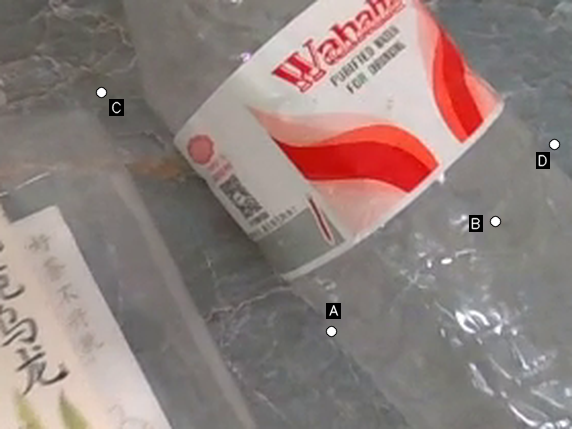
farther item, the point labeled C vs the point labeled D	point labeled D
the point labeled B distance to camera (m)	0.199
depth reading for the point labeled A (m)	0.227
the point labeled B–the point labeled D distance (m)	0.103
